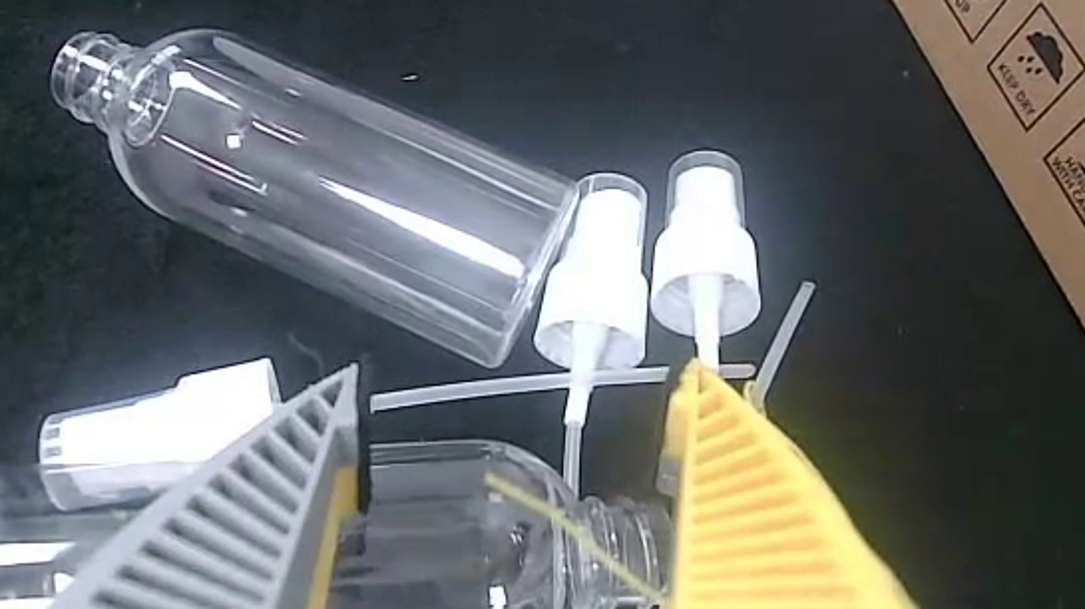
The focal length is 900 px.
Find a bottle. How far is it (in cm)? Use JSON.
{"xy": [367, 200], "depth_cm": 19.0}
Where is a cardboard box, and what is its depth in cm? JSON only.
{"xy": [1026, 48], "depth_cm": 23.8}
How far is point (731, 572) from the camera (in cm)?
9.3
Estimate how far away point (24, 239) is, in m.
0.212
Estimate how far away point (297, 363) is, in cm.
20.3
